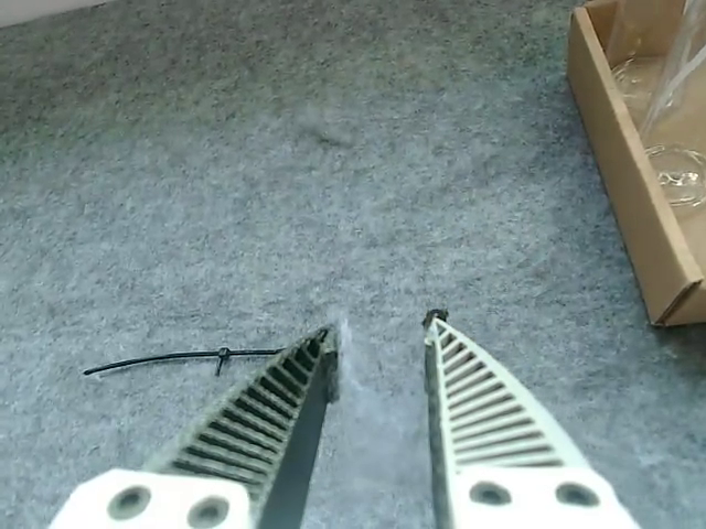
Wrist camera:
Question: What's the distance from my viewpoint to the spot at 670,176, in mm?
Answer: about 229 mm

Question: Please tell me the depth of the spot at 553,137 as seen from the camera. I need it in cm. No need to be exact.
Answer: about 26 cm

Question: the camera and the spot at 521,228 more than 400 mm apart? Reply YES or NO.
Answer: NO

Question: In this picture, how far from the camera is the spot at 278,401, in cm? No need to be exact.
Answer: about 10 cm

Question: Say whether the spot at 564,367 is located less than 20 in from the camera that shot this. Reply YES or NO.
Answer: YES

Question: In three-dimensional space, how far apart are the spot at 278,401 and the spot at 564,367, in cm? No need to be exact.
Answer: about 14 cm

